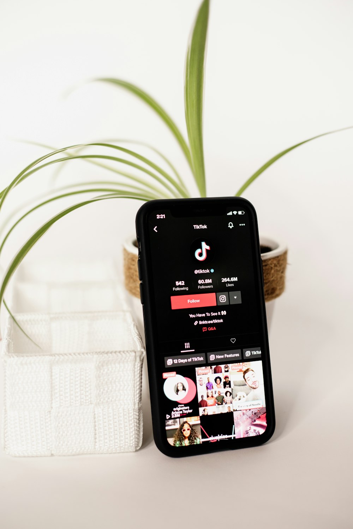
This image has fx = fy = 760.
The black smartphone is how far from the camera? 17.3 in.
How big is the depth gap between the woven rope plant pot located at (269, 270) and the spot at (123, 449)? 3.7 in.
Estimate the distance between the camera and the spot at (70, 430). 16.6 in.
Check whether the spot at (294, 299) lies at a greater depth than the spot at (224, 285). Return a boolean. True
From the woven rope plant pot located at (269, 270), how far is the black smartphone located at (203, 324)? 3.9 in.
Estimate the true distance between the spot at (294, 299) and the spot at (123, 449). 10.8 in.
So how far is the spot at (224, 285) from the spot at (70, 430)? 4.7 in.
